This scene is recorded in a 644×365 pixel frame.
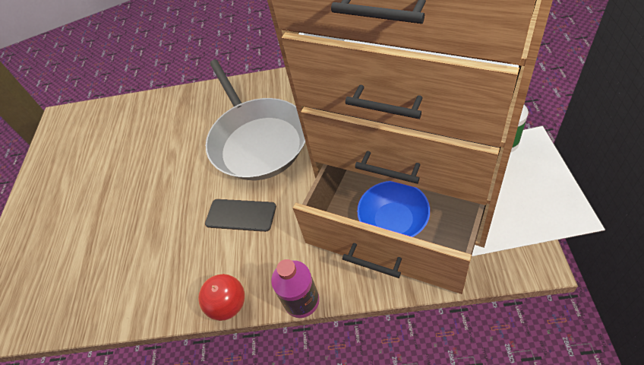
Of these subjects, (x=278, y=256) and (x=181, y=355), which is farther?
(x=181, y=355)

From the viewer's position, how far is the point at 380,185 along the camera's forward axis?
36.12 inches

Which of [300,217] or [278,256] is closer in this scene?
[300,217]

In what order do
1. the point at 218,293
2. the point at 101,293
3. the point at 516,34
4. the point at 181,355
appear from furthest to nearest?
the point at 181,355 → the point at 101,293 → the point at 218,293 → the point at 516,34

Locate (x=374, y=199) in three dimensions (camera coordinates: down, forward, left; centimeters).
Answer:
(3.4, 92.0, -10.5)

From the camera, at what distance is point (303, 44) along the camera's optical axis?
619 millimetres

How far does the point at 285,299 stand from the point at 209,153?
0.428 meters

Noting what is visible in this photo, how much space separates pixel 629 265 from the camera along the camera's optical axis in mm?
1254

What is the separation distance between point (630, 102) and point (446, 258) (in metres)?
0.776

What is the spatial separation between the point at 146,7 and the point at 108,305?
2.600 metres

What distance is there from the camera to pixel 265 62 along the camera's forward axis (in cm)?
246.9

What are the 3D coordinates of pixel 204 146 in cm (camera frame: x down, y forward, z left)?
(-8.8, 112.2, 28.6)

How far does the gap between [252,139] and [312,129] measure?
374 mm

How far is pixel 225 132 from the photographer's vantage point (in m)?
1.116

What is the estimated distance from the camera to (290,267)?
74.2 centimetres

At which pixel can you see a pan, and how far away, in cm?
(254, 135), 111.3 cm

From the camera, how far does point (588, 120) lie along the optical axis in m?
1.357

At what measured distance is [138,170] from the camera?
1108mm

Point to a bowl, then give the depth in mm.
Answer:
(395,207), 916 mm
